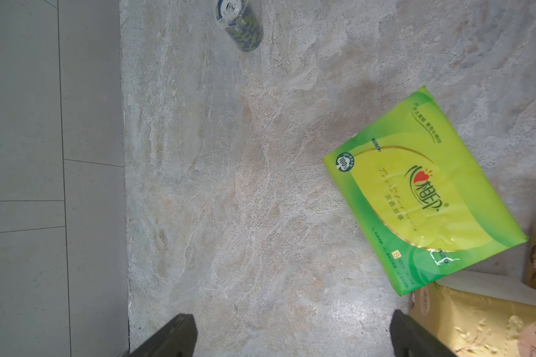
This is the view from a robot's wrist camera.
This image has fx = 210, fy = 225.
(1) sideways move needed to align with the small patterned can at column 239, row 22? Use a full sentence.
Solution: The left-right offset of the small patterned can at column 239, row 22 with respect to the end effector is 0.060m left.
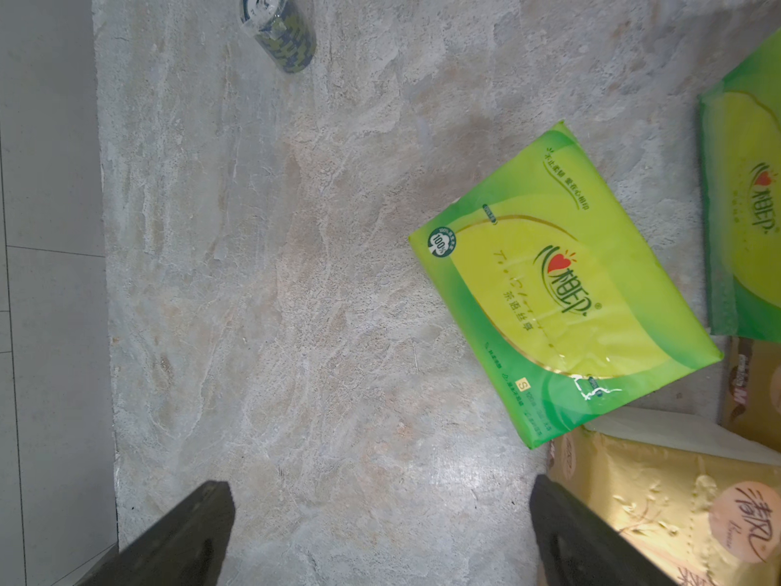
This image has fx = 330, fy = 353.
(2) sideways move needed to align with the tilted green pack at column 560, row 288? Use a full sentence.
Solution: The left-right offset of the tilted green pack at column 560, row 288 with respect to the end effector is 0.086m right.
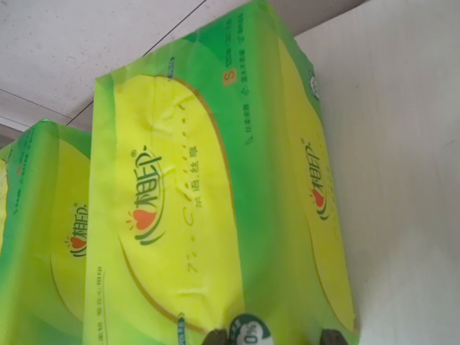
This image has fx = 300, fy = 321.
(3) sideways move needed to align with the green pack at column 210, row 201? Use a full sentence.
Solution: The left-right offset of the green pack at column 210, row 201 with respect to the end effector is 0.022m left.
